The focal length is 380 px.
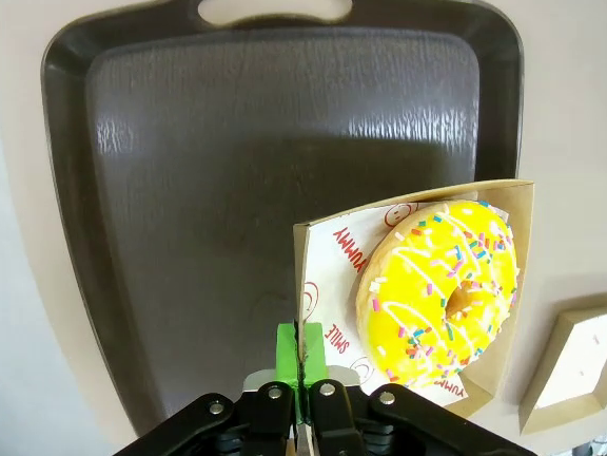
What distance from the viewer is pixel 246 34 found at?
7.84 inches

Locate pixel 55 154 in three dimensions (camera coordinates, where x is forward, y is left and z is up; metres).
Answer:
(0.197, 0.153, 0.045)

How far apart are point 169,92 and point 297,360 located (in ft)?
0.57

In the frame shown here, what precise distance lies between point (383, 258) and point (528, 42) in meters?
0.19

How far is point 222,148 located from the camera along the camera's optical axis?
0.22 meters

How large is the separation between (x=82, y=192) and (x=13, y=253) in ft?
0.36

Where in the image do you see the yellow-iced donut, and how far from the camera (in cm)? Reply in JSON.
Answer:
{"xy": [445, 286], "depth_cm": 15.1}

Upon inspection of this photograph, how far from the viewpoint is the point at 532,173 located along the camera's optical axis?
0.23 meters

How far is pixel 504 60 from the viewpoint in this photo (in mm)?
189

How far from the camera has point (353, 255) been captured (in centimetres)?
15.2

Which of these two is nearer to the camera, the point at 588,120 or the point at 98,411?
the point at 588,120

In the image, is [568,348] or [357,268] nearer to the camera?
[357,268]

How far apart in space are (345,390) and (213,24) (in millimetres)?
198

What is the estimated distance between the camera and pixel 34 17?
7.33 inches

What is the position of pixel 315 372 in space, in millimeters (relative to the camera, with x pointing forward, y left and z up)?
(113, -4, -45)

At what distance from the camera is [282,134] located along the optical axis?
0.22 m

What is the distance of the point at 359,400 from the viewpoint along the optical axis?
10.0 cm

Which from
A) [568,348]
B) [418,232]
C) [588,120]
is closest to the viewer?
[418,232]

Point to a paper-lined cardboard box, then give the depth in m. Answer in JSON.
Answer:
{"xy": [324, 246], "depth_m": 0.143}
